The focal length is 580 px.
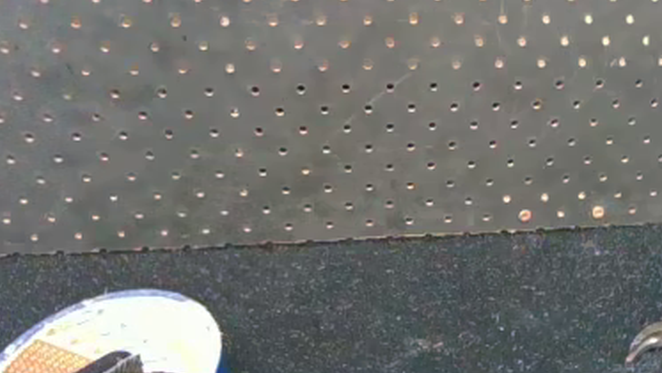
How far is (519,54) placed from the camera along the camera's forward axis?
328 mm

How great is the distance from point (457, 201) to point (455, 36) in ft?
0.355

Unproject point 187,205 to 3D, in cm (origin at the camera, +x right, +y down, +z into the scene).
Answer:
(-8.8, 1.2, 37.8)

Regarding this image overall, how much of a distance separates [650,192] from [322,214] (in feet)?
0.727

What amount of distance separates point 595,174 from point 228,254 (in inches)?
9.65

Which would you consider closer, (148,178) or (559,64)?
(559,64)

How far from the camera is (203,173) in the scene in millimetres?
367

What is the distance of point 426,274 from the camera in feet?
1.159

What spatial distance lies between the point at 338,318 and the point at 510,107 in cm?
16.1

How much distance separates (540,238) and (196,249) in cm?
22.8

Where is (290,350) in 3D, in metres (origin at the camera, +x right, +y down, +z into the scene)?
(-0.020, 0.086, 0.308)

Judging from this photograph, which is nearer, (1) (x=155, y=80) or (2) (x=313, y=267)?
(1) (x=155, y=80)

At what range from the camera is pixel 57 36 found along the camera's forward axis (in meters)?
0.330

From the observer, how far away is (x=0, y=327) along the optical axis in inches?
13.44

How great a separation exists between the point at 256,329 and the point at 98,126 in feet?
0.490

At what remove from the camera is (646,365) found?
279mm

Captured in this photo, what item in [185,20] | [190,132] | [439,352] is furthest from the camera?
[190,132]

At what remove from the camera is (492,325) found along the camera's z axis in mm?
311

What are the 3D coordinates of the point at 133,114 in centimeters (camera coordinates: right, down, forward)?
(-11.2, -4.2, 35.1)

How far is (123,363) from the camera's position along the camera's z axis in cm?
9.4

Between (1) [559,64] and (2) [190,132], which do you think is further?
(2) [190,132]

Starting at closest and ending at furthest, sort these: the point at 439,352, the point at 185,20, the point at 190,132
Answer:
the point at 439,352, the point at 185,20, the point at 190,132

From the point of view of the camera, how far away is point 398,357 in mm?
297
